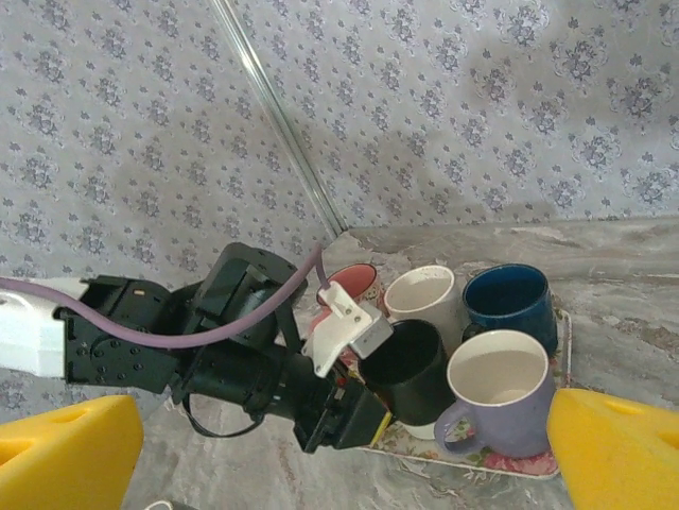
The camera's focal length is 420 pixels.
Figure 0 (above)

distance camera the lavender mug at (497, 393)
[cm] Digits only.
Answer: 42.5
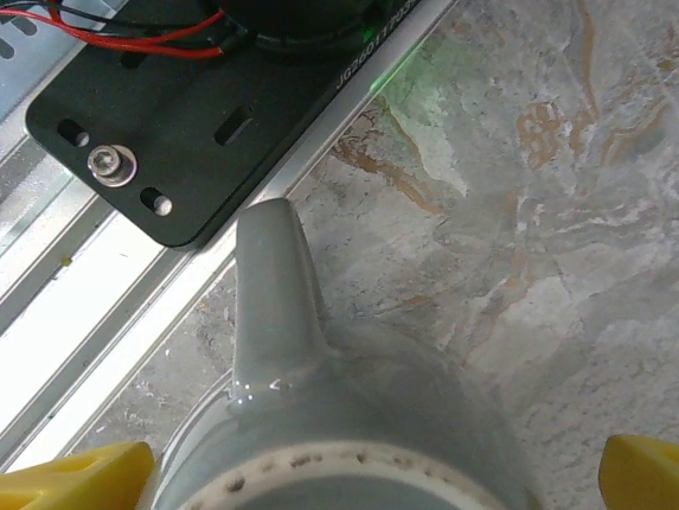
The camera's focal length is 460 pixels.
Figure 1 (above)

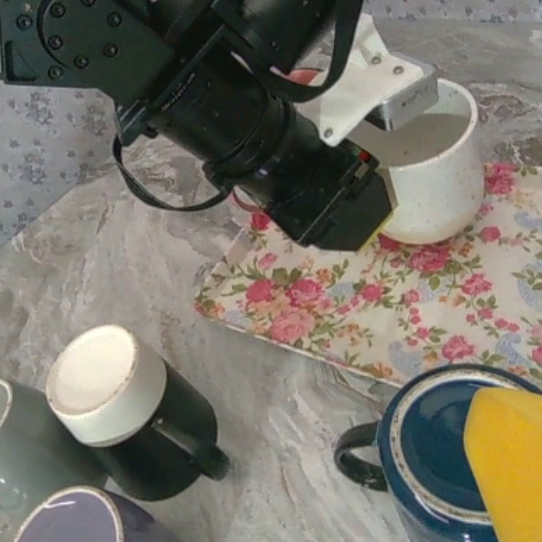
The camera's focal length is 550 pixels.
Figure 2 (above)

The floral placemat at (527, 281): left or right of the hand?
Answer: right
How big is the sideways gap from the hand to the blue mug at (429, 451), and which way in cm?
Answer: right 10.6
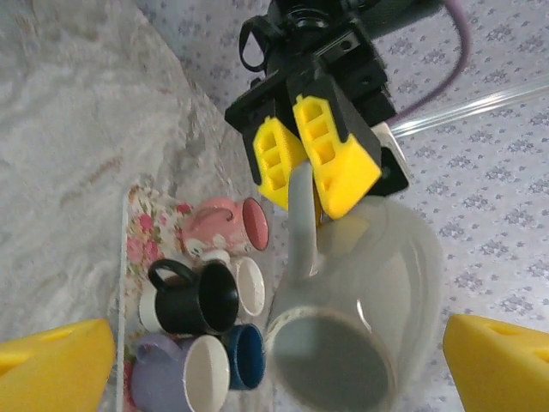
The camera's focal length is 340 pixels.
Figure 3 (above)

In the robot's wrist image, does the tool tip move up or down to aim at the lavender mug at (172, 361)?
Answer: down
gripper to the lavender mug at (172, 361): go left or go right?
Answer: left
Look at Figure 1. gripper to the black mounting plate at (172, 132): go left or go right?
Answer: left
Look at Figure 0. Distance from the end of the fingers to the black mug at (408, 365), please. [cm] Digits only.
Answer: 37.2
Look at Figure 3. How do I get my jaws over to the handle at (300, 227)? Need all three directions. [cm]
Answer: right 1.0, then up 0.4, then forward 5.4
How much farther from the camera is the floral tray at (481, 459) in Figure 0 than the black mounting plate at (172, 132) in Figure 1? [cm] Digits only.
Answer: 24.1
